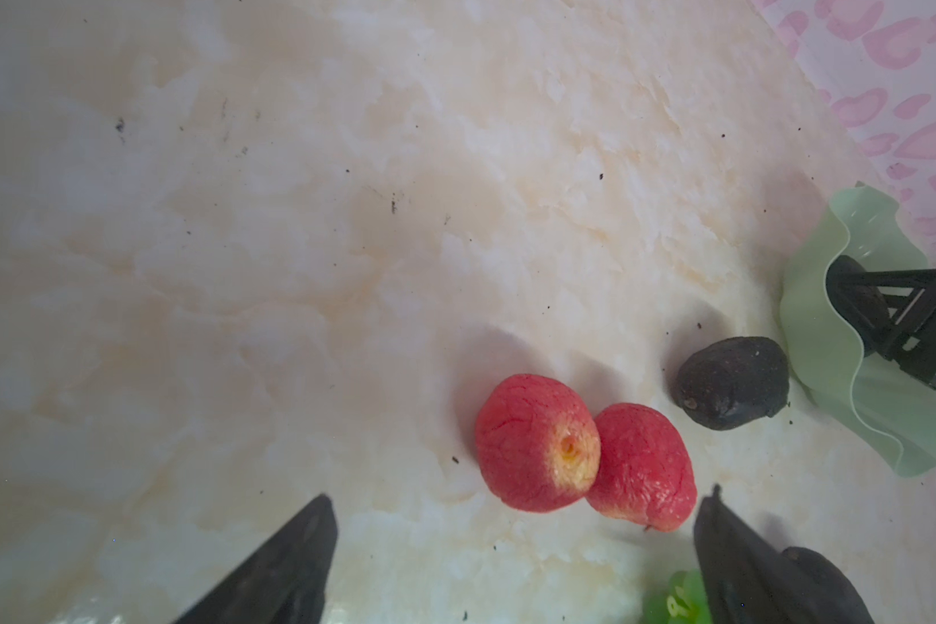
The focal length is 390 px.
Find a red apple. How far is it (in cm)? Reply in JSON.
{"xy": [535, 426], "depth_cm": 15.0}
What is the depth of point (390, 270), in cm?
17.5
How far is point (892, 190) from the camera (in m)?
0.581
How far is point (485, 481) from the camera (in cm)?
16.4
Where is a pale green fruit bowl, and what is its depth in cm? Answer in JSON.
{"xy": [899, 415], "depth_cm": 33.0}
